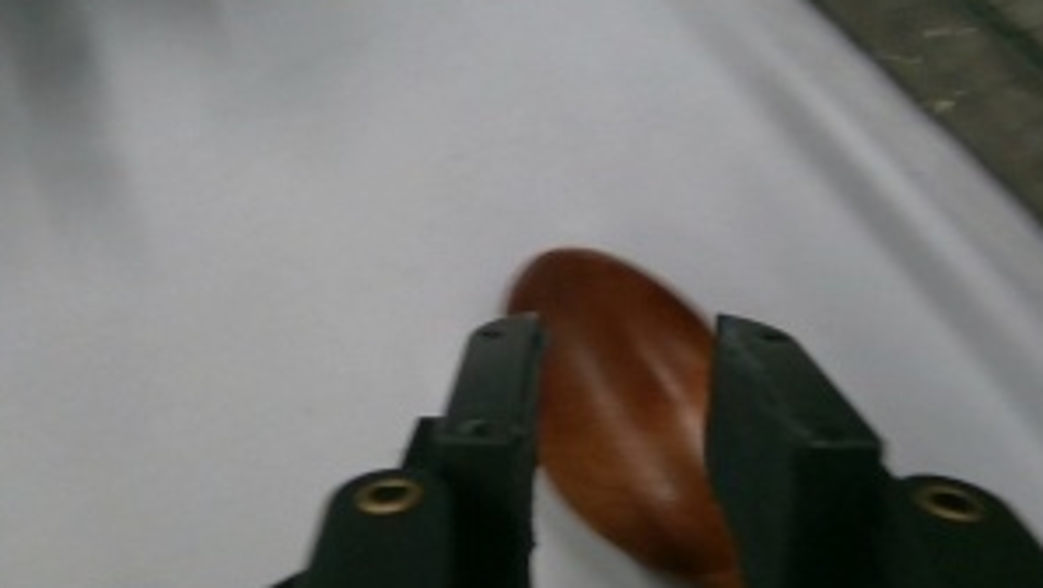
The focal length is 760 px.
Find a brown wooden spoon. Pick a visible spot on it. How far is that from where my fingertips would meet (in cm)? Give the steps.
Where the fingertips would meet: at (608, 363), depth ≈ 11.2 cm
Brown wooden spoon: at (631, 397), depth ≈ 11.3 cm
Forward = object depth - fingertip depth = 11.3 - 11.2 = 0.1 cm
Right of the fingertips ≈ 0.4 cm
Down from the fingertips ≈ 0.5 cm
Distance = sqrt(forward^2 + right^2 + down^2) = sqrt(0.1^2 + 0.4^2 + 0.5^2) = 0.6 cm
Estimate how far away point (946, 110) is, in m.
0.164
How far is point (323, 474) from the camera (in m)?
0.151
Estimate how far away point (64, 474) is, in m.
0.158
